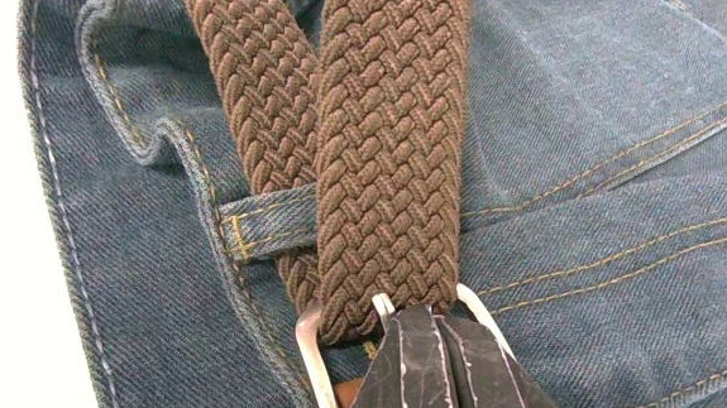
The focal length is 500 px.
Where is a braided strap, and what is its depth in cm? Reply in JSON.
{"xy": [393, 57], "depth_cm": 10.7}
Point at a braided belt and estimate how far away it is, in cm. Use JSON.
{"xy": [363, 120], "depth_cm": 10.5}
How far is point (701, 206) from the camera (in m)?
0.149
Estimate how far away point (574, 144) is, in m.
0.161
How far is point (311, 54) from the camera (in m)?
0.115
